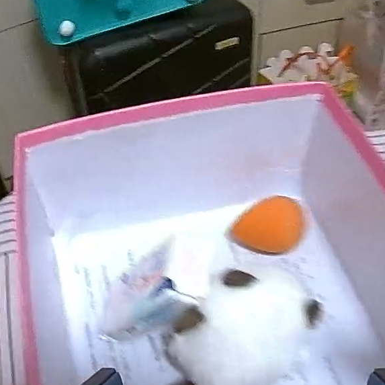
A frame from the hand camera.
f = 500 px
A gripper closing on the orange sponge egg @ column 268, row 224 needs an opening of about 4.8 cm.
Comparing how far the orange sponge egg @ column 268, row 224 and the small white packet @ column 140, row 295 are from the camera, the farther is the orange sponge egg.
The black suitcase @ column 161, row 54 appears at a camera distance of 81.4 cm.
